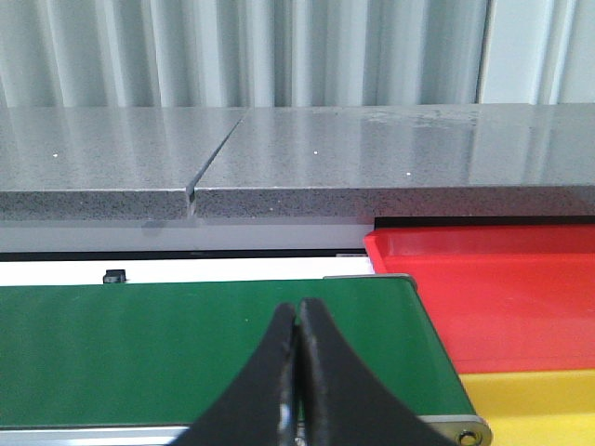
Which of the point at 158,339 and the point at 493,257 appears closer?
the point at 158,339

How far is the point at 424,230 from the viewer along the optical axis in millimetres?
541

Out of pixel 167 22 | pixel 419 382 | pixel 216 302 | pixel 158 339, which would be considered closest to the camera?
pixel 419 382

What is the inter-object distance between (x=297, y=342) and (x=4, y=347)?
0.973 feet

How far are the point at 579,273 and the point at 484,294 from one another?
13.0 cm

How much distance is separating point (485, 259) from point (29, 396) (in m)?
0.467

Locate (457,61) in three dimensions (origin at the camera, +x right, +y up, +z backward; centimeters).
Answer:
(35.3, 34.1, -103.2)

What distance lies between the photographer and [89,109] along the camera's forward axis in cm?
103.9

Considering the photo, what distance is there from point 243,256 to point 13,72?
0.838 metres

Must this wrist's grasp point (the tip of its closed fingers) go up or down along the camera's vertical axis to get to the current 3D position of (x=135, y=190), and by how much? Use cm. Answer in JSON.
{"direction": "up", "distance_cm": 5.9}

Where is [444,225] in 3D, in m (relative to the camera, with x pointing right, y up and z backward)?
(0.172, -0.014, -0.545)

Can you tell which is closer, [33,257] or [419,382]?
[419,382]

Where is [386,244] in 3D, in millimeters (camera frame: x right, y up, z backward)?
(102, -38, -546)

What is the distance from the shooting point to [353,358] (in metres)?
0.085

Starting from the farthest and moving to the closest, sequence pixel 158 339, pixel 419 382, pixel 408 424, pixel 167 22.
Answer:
pixel 167 22, pixel 158 339, pixel 419 382, pixel 408 424

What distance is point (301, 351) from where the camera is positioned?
0.090m

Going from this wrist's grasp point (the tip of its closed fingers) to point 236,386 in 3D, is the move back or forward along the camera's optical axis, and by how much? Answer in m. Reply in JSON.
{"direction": "back", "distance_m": 0.040}

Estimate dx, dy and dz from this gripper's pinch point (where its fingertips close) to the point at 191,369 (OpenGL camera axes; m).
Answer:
(-0.068, -0.065, -0.167)

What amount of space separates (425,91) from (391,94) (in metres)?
0.078

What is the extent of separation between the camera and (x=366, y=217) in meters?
0.542

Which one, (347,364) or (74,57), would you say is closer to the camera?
(347,364)

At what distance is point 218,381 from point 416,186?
0.331m

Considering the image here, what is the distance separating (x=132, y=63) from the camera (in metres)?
1.047

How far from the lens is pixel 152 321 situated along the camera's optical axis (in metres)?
0.330

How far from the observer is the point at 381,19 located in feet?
3.355

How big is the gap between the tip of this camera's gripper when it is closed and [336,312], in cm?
22.3

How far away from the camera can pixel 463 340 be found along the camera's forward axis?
0.407 m
